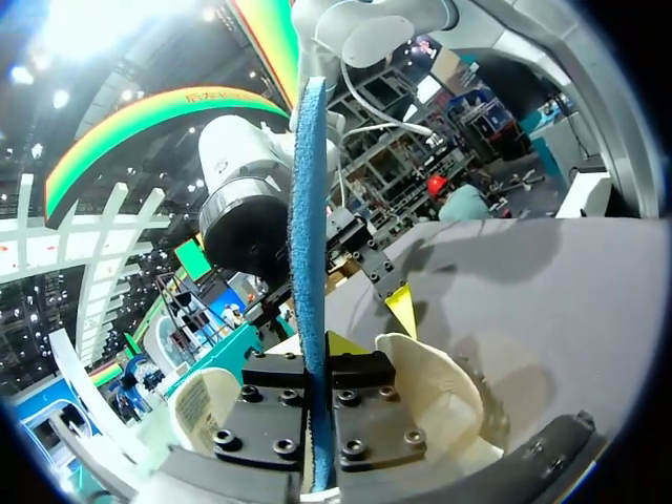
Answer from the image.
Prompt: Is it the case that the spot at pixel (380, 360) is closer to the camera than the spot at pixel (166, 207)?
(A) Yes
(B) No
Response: A

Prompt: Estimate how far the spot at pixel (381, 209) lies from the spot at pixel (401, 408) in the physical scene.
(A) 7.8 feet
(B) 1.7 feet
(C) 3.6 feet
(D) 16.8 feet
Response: A

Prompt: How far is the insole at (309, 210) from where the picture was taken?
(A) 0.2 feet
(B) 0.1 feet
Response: A

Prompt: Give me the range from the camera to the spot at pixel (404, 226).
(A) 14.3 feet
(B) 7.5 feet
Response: B

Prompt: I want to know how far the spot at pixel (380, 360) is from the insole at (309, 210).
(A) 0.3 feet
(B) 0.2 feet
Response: B

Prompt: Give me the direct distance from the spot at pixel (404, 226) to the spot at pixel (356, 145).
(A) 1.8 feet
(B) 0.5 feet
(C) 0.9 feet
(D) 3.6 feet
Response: D

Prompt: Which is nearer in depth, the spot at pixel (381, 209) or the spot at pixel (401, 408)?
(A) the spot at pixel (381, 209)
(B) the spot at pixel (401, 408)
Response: B

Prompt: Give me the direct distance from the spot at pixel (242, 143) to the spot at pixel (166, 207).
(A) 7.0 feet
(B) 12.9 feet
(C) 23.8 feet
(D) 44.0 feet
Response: C

